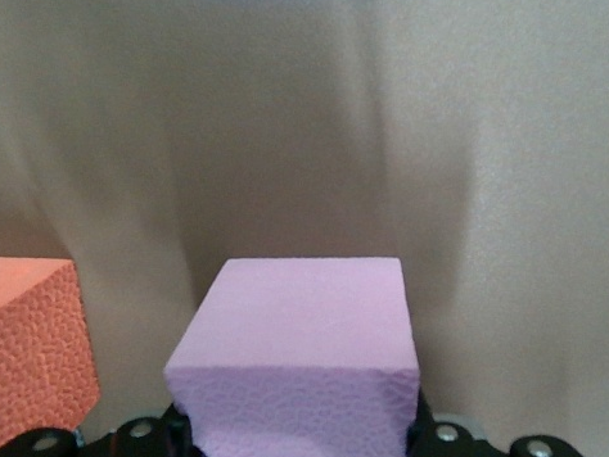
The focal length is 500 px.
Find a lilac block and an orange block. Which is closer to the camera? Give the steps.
Lilac block: pixel (291, 372), depth ≈ 11.4 cm
Orange block: pixel (8, 356), depth ≈ 14.6 cm
Comparison: 11.4 < 14.6
Closer to the camera: lilac block
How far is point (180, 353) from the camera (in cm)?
12.0
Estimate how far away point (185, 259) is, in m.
0.173
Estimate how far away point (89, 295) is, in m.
0.180
